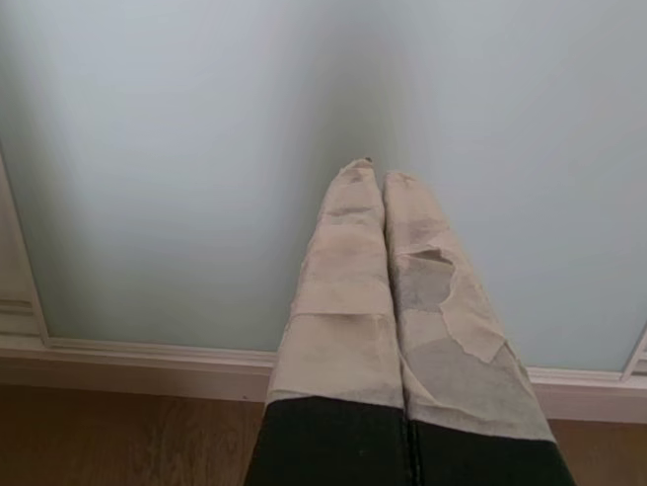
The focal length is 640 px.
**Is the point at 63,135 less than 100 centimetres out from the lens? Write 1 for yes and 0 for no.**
1

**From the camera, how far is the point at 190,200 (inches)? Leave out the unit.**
28.0

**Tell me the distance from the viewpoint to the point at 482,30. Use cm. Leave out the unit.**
58.2

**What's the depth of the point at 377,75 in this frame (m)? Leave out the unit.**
0.613

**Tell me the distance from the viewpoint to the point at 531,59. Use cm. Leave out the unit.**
59.8

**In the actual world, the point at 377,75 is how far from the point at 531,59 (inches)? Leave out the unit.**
5.7

